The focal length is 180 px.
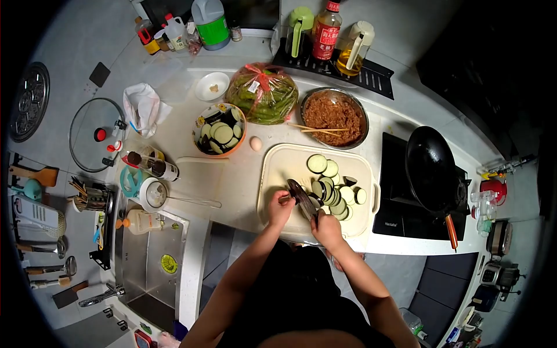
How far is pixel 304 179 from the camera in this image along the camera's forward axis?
2.032 feet

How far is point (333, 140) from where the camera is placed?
0.642 m

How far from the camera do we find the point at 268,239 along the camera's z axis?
454 millimetres

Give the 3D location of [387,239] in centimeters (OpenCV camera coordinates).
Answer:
(44.4, 25.9, 59.7)

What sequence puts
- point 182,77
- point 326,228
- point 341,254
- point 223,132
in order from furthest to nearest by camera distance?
point 182,77 → point 223,132 → point 326,228 → point 341,254

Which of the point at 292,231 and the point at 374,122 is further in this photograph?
the point at 374,122

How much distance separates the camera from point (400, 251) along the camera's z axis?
58.1 centimetres

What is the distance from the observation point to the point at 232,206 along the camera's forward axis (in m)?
0.621

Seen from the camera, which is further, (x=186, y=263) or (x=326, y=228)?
(x=186, y=263)

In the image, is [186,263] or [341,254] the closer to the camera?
[341,254]

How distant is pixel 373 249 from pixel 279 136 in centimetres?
57.4

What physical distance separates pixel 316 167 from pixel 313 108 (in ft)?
0.781

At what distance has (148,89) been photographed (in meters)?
0.569

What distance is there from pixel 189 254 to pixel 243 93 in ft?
2.073

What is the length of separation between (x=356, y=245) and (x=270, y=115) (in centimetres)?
56.2

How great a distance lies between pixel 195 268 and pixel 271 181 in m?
0.461

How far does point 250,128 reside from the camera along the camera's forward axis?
27.01 inches

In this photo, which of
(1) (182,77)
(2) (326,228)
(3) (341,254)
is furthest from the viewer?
(1) (182,77)

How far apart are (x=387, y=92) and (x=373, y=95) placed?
0.171m

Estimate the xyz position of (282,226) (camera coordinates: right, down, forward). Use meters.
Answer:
(0.010, 0.145, 0.490)

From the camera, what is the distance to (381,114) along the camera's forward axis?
2.281ft

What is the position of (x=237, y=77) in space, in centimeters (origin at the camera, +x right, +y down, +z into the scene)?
(-15.3, -36.8, 58.8)

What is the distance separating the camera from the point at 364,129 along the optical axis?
610 mm
